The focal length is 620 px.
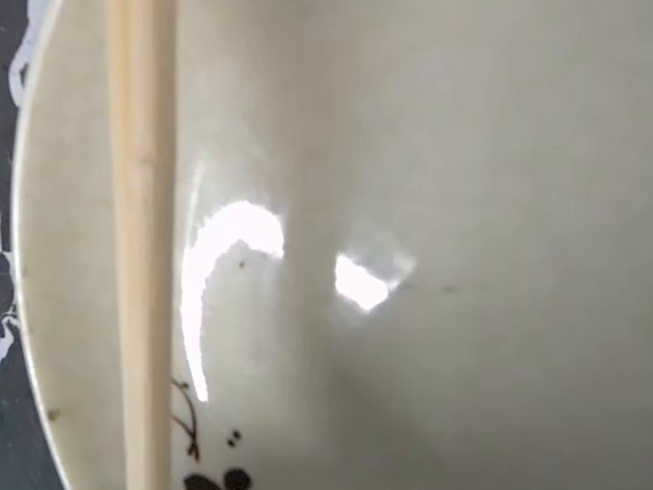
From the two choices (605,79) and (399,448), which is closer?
(605,79)

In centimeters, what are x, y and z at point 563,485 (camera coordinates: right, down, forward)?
(2.6, 2.6, 8.2)

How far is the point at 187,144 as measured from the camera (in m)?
0.088

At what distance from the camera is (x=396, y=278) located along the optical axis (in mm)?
83

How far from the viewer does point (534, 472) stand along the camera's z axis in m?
0.084

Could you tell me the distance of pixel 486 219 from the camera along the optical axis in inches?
2.98

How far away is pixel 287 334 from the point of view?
9.3 centimetres

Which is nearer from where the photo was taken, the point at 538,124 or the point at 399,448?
the point at 538,124

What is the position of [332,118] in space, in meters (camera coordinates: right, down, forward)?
(0.000, -0.015, 0.079)

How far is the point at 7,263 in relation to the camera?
0.384 feet

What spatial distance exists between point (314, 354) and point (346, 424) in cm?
1.0

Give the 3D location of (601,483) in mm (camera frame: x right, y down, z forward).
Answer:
(29, 24, 81)

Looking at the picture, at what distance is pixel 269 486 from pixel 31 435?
2.57 inches

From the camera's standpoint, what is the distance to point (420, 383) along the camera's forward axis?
0.284ft

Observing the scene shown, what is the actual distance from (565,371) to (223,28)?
5.4 cm

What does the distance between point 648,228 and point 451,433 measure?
0.033 m

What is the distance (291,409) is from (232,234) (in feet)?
0.086

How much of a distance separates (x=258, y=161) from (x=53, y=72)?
1.17 inches

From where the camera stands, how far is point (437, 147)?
0.246 ft

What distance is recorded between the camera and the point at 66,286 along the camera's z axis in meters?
0.087

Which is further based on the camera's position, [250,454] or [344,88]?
[250,454]
